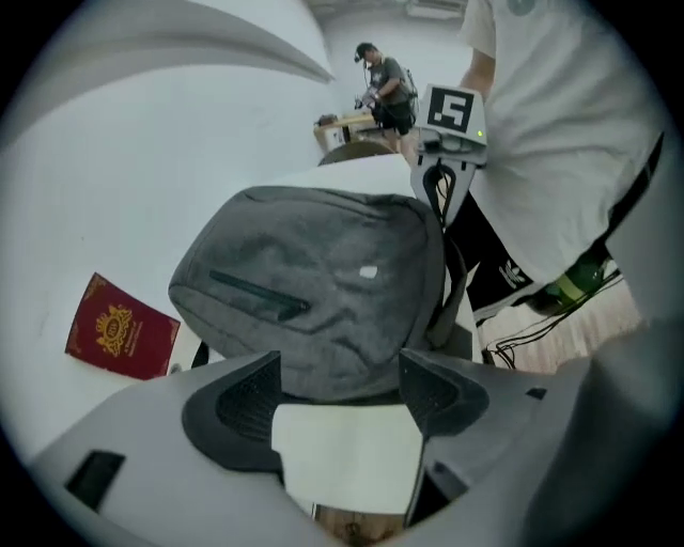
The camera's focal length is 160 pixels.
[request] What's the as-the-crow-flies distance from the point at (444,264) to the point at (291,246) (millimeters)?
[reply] 206mm
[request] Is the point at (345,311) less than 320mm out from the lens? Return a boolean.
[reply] true
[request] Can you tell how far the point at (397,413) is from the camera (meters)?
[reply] 0.138m
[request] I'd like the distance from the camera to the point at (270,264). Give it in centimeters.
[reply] 21.9cm
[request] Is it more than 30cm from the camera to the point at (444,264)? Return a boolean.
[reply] false
